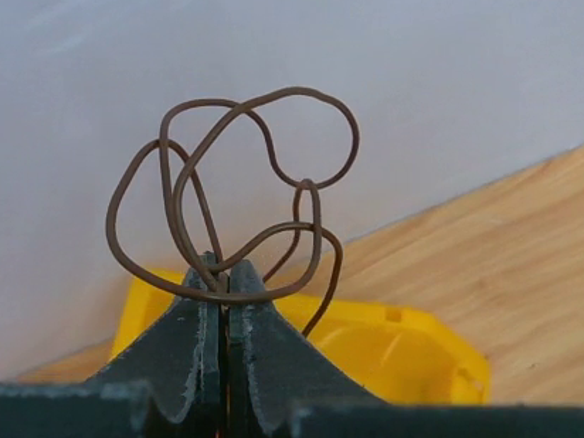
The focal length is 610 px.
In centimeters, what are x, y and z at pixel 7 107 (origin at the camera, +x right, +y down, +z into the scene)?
(-8.5, -3.3, 17.4)

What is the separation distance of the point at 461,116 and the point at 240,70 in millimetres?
143

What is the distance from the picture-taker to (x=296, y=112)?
0.826ft

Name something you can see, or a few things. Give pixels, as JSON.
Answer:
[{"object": "thin dark brown curly cable", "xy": [228, 187]}]

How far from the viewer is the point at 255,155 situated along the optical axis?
10.60 inches

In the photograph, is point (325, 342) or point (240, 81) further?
point (325, 342)

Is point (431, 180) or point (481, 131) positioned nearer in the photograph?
point (481, 131)

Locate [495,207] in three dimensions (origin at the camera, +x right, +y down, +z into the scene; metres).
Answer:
(0.126, -0.007, 0.399)

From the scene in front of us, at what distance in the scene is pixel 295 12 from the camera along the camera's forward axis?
19.7 centimetres

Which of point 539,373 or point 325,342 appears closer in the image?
point 325,342

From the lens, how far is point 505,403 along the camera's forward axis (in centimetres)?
34.4

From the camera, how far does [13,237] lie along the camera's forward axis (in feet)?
0.752

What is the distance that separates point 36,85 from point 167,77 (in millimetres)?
42

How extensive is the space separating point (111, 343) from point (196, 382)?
0.295 metres

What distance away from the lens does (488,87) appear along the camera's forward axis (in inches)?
11.66

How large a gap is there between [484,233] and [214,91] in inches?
9.27

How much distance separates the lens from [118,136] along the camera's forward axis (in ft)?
0.684

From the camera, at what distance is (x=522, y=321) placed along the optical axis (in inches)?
14.38
